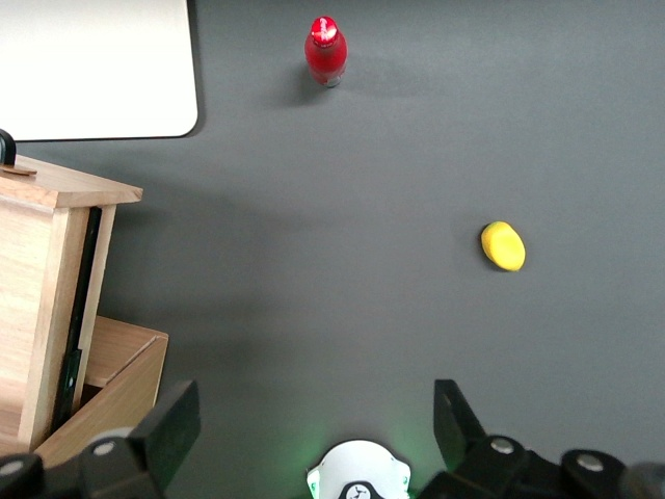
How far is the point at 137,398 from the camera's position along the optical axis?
24.22 inches

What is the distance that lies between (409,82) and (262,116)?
0.745ft

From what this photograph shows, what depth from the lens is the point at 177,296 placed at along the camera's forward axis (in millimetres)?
660

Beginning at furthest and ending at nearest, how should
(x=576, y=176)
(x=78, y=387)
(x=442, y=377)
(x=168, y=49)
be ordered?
1. (x=442, y=377)
2. (x=576, y=176)
3. (x=168, y=49)
4. (x=78, y=387)

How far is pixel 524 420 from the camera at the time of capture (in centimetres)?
73.1

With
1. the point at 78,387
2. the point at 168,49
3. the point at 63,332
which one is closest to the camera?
the point at 63,332

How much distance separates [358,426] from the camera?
0.72 metres

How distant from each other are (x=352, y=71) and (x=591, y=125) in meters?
0.38

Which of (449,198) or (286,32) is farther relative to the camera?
(449,198)

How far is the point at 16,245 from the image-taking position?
42.2 centimetres

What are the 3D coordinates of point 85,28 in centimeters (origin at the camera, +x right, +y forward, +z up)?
(-35.9, 56.6, 31.6)

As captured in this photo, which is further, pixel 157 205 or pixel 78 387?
pixel 157 205

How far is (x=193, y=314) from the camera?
0.67 m

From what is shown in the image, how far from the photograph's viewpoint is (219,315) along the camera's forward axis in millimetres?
670

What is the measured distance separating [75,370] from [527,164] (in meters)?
0.68

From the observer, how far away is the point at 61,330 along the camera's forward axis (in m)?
0.41

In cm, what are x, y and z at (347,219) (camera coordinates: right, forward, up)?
(1.7, 64.0, 4.8)

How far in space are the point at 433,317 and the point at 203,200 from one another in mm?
424

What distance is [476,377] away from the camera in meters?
0.71

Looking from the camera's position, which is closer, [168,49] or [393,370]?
[168,49]

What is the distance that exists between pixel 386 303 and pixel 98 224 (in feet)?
1.43

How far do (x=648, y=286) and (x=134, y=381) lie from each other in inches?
33.40

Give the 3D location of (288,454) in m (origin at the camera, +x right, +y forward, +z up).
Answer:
(-0.090, 0.733, -0.377)
